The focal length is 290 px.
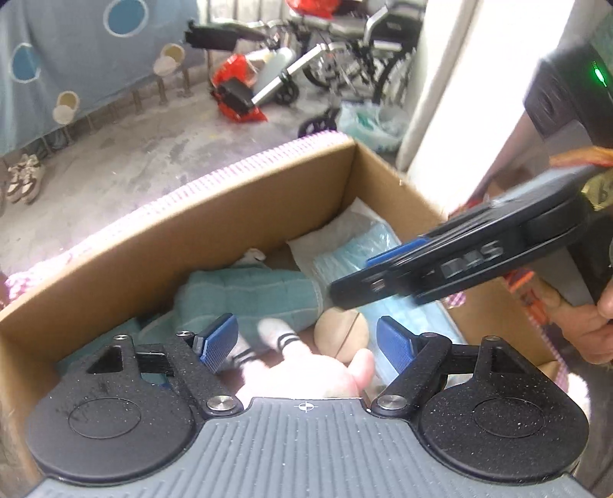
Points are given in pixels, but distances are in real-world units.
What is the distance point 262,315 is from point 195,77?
4.885ft

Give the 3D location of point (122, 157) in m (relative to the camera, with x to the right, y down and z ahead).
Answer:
(-0.779, -0.398, 0.974)

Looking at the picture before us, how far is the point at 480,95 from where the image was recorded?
0.652m

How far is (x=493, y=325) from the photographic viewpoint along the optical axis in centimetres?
20.7

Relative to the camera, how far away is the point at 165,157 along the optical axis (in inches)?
39.05

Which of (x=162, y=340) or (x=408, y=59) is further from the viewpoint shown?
(x=408, y=59)

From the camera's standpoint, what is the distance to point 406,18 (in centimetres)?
71.8

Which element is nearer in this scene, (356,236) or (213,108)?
(356,236)

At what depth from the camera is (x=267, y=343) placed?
212mm

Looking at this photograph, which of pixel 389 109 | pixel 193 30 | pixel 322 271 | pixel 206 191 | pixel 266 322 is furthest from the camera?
pixel 389 109

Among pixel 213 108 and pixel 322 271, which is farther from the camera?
pixel 213 108

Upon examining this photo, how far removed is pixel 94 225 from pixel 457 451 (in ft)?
3.503

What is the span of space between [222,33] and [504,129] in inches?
37.27

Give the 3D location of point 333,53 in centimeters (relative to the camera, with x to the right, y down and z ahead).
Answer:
(8.1, -64.7, 77.3)

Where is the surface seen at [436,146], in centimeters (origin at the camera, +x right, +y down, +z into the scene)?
(45.1, -37.1, 89.0)

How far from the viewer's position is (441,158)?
0.895m

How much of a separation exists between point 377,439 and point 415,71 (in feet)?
3.630

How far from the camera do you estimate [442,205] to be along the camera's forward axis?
98.2cm

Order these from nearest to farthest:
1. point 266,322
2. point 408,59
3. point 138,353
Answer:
point 138,353
point 266,322
point 408,59

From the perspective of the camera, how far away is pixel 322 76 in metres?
0.829

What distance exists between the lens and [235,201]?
0.205 meters

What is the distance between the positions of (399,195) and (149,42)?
53.29 inches

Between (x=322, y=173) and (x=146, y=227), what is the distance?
0.496 feet
